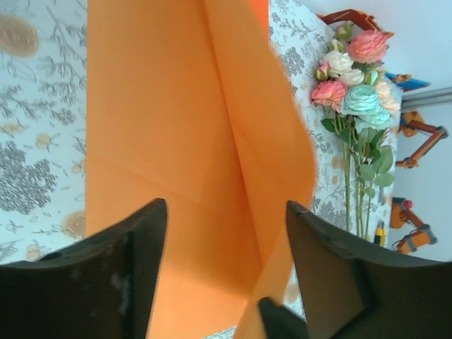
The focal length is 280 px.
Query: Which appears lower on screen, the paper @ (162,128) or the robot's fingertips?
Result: The robot's fingertips.
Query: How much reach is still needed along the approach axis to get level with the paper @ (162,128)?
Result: Approx. 0.196 m.
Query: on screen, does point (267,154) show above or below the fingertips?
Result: Above.
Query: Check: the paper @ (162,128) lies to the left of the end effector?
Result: Yep.
